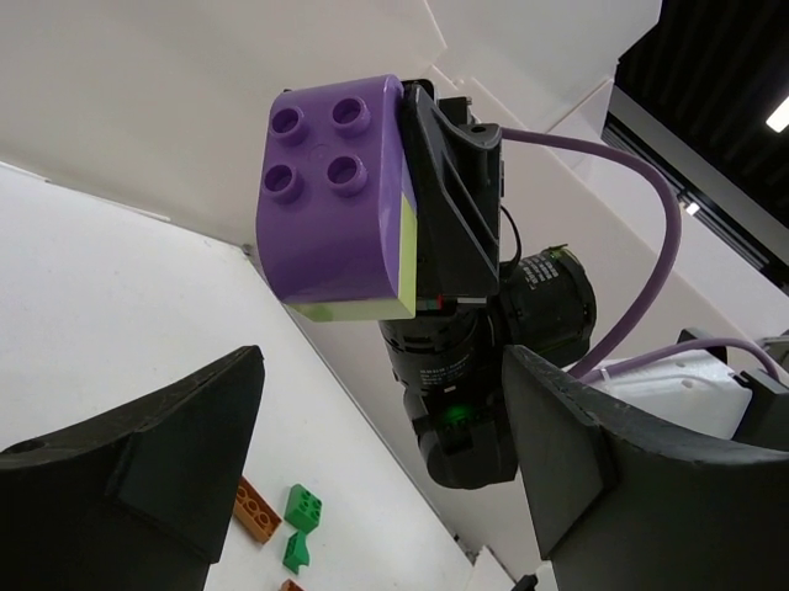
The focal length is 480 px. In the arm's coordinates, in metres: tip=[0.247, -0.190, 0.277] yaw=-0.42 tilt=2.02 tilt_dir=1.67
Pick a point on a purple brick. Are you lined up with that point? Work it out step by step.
Purple brick: at (338, 185)
Going straight down, the gripper lands: below the image
Gap right in the image ~ -0.041 m
Gap up in the image ~ -0.036 m, ignoring height (the point only appears above the landing spot because of the viewpoint)
Image right, in the arm's axes = (cos(yaw), sin(yaw)) = (cos(-0.42), sin(-0.42)) = (0.913, -0.408)
Image up, in the arm's axes = (-sin(yaw), cos(yaw)) = (0.408, 0.913)
Move = gap right * image right + gap up * image up = -0.041 * (0.913, -0.408) + (-0.036) * (0.408, 0.913) = (-0.052, -0.016) m
Goal = tip + move = (0.247, -0.190) + (-0.052, -0.016) = (0.195, -0.206) m
Distance to move = sqrt((-0.052)**2 + (-0.016)**2) = 0.054 m
Lined up (within 0.02 m)? 0.054 >= 0.02, so no
